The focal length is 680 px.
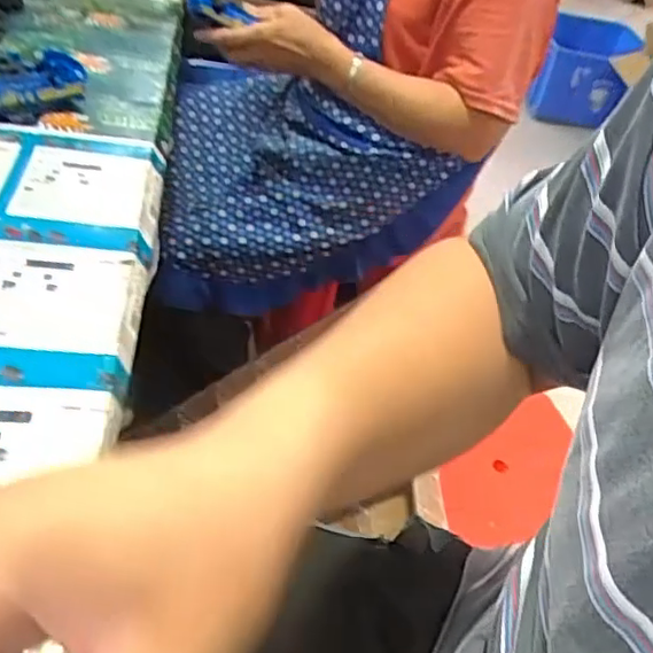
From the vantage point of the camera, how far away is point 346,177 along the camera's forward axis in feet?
3.360

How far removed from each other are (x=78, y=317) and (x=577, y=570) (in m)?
0.347

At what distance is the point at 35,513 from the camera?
6.43 inches

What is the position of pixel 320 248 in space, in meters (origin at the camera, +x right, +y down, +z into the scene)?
(-0.009, -0.119, 1.042)

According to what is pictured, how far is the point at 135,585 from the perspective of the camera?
0.551 ft

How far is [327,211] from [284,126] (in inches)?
10.07

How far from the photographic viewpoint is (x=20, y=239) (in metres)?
0.519

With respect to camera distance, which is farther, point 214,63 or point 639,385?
point 214,63

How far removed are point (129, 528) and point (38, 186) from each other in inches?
19.28

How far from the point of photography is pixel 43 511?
0.538ft

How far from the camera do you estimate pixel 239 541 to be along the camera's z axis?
0.188 m

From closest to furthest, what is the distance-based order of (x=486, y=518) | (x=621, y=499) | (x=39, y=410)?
(x=621, y=499)
(x=39, y=410)
(x=486, y=518)

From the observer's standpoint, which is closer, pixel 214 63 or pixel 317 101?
pixel 317 101

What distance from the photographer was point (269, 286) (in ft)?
3.596

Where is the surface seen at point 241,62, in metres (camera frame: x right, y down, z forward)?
(-0.119, -0.370, 0.972)

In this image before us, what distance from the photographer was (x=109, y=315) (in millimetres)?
463

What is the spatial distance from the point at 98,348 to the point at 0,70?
0.403m

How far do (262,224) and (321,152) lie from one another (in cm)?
14.9

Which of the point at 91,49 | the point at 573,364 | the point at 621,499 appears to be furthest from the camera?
the point at 91,49

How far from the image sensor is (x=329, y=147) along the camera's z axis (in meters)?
1.058

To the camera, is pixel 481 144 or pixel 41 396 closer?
pixel 41 396

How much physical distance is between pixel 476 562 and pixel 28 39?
0.847 m

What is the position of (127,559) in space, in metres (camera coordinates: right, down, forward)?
(-0.050, 0.058, 0.168)
